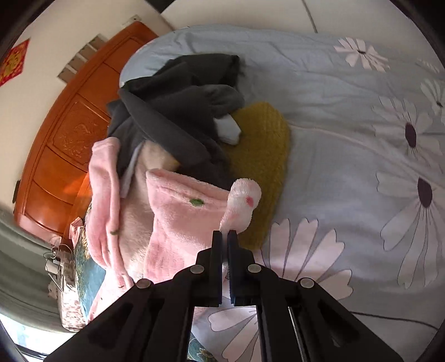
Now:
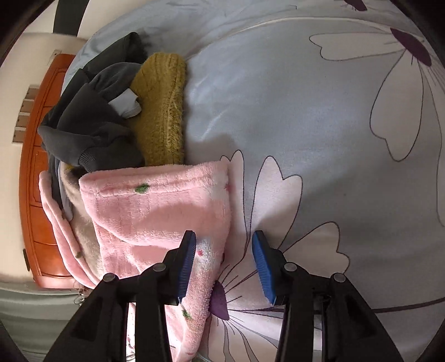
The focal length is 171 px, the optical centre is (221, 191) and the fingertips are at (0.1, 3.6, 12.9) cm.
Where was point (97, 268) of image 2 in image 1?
[136, 253]
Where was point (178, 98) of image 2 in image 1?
[285, 162]
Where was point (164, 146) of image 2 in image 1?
[266, 192]
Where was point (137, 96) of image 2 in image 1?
[240, 130]
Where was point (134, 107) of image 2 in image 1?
[235, 138]
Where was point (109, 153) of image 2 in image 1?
[217, 172]
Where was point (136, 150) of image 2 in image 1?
[230, 177]
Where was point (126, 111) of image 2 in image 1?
[226, 137]
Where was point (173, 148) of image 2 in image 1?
[272, 196]
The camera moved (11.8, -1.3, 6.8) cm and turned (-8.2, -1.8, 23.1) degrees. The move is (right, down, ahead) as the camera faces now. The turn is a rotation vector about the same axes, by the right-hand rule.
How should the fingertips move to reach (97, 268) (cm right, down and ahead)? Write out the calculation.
In image 1: (136, 253)
Lens distortion: too large to triangulate
Depth by eye ≈ 20.7 cm
Right of the camera ≈ -20.5 cm
Down from the camera ≈ 12.8 cm
From the fingertips = (right, down, depth) − fingertips = (-20.5, 12.8, 20.7) − (0.1, 3.6, 12.9) = (-20.6, 9.2, 7.8) cm
If I closed now, would that point be between the fingertips? no
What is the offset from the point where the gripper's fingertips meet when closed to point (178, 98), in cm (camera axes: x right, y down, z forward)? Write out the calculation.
In image 1: (285, 162)
Lens distortion: too large to triangulate
Depth by eye ≈ 16.4 cm
Right of the camera ≈ -4.6 cm
Down from the camera ≈ -10.1 cm
From the fingertips = (right, down, depth) − fingertips = (-4.6, -10.1, 16.4) − (0.1, 3.6, 12.9) = (-4.7, -13.7, 3.5) cm
If I closed now, would that point be between the fingertips? no
